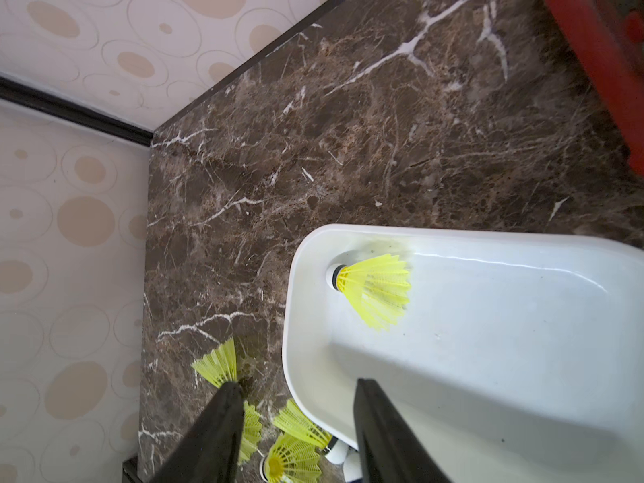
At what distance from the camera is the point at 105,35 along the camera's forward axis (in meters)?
0.400

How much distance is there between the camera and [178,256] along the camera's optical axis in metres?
0.508

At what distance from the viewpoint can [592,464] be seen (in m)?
0.192

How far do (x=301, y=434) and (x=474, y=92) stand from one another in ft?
1.115

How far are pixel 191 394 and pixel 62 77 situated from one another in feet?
1.971

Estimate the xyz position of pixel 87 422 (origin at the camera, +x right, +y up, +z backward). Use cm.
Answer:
(-50.3, -36.1, -53.6)

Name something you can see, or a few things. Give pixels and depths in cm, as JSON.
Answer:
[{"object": "storage box", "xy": [499, 356], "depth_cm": 22.3}]

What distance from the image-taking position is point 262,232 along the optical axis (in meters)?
0.382

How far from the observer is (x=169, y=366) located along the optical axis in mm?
500

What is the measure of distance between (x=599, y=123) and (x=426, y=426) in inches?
9.87

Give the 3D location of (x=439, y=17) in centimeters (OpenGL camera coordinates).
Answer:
(11.1, 19.9, -26.8)

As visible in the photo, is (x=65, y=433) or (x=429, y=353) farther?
(x=65, y=433)

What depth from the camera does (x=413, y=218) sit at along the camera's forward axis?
0.268m

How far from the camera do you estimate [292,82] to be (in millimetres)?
371

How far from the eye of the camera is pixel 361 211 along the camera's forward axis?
0.299m

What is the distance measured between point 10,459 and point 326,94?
2.598ft

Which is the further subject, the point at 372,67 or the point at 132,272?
the point at 132,272

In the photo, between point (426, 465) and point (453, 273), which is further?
point (453, 273)
